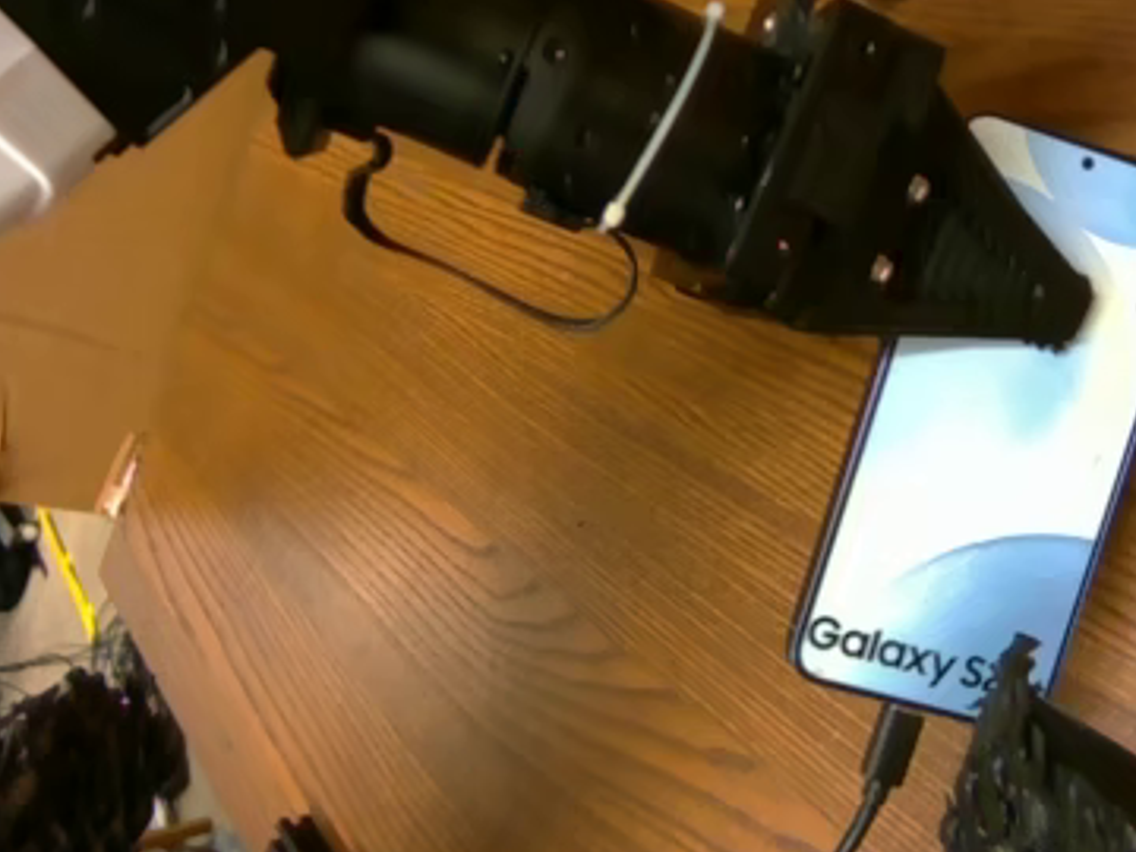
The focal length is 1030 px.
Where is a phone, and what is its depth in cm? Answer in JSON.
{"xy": [986, 471], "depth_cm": 27.5}
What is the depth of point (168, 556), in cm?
79.5
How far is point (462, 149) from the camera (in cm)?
24.8
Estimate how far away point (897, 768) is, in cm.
29.6
